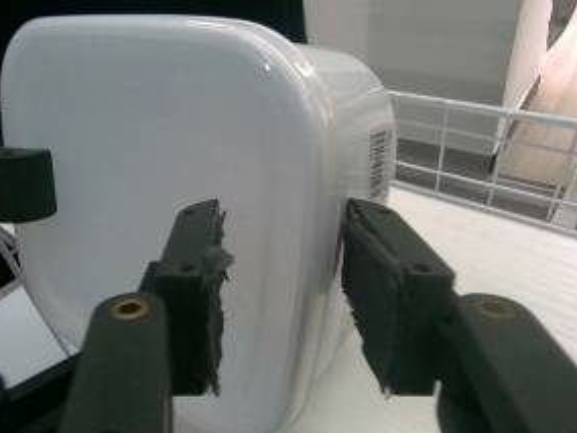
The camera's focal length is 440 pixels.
The actual distance between point (133, 104) and point (289, 204) is close to 5.5cm.
The actual distance between point (447, 169) and point (549, 287) is close to 156.9cm.
The actual distance between point (43, 59) and point (135, 96) is close to 4.2cm.
